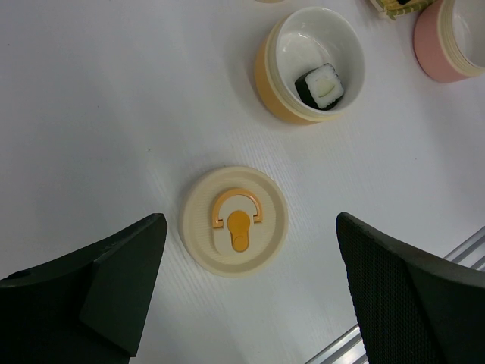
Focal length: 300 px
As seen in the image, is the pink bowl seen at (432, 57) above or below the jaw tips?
Above
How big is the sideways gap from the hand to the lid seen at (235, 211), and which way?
1.3 cm to the left
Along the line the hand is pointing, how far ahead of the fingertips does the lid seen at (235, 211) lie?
9.0 cm
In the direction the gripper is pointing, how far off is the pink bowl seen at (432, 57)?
30.2 cm
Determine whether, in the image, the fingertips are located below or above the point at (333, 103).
Below
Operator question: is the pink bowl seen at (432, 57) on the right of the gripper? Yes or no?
Yes
